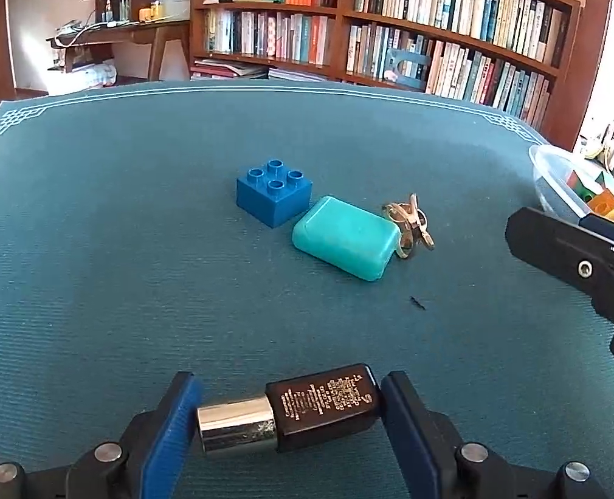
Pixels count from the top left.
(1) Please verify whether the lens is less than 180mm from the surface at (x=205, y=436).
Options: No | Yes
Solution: Yes
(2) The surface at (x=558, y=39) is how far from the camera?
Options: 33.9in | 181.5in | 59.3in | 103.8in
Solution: 33.9in
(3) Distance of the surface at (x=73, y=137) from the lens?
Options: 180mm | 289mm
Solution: 289mm
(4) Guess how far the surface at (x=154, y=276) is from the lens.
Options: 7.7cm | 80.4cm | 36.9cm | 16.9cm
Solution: 16.9cm
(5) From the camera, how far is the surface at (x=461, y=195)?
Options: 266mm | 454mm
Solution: 266mm
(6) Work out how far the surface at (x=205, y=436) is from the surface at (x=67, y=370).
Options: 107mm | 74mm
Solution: 74mm
